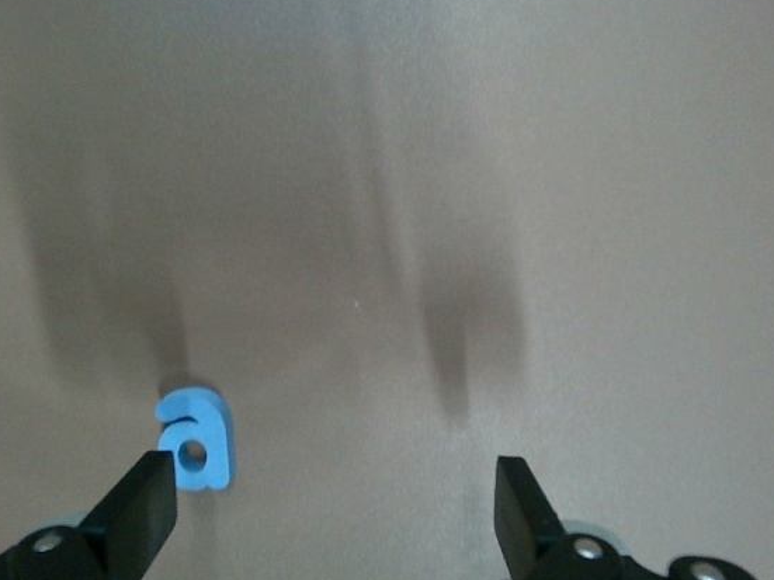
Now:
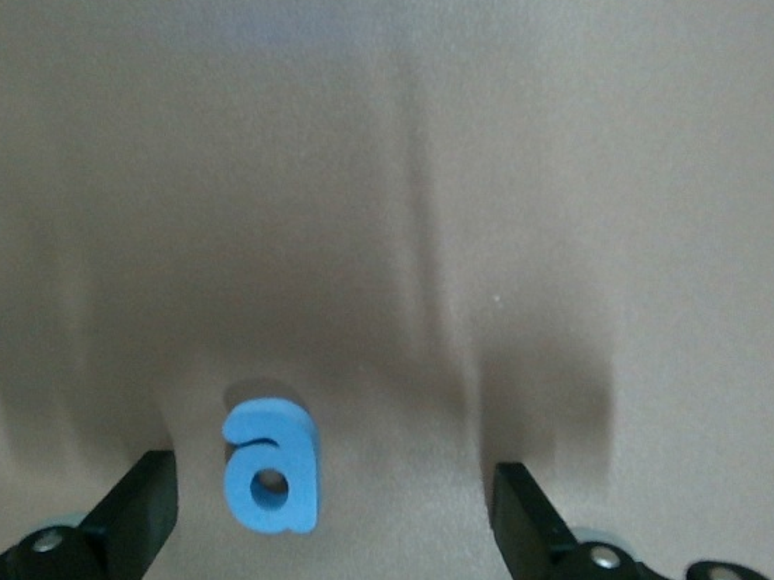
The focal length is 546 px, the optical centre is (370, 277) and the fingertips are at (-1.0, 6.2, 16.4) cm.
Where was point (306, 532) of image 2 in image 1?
[224, 488]
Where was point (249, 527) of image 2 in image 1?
[180, 487]
